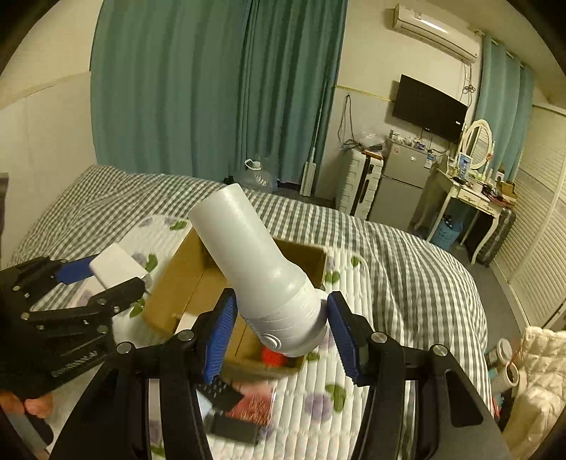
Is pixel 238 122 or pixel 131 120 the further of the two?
pixel 238 122

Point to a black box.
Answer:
(233, 430)

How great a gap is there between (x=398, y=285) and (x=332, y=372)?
218 millimetres

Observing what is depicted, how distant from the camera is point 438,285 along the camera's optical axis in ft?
1.104

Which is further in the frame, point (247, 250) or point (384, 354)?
point (247, 250)

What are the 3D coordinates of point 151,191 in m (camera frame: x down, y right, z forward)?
(-0.138, -0.396, 0.563)

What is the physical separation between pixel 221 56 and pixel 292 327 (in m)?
2.044

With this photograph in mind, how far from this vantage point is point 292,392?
0.272 m

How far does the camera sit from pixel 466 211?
1.712 m

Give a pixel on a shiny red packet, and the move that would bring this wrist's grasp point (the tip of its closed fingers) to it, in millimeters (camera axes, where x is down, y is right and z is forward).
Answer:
(254,403), offset (209, -43, 124)

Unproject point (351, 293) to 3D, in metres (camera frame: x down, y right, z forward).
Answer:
(0.108, 0.132, 0.399)

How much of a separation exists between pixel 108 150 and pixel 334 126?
1851 mm

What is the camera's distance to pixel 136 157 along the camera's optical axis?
101.4cm

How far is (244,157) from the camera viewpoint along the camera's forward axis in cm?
225.2

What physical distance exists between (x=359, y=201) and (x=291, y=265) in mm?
1789

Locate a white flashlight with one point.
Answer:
(258, 272)

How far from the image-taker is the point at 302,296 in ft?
0.347

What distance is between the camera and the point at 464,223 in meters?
1.777

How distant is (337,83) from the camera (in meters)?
1.617

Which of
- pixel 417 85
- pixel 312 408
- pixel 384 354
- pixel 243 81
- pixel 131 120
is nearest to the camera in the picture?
pixel 384 354
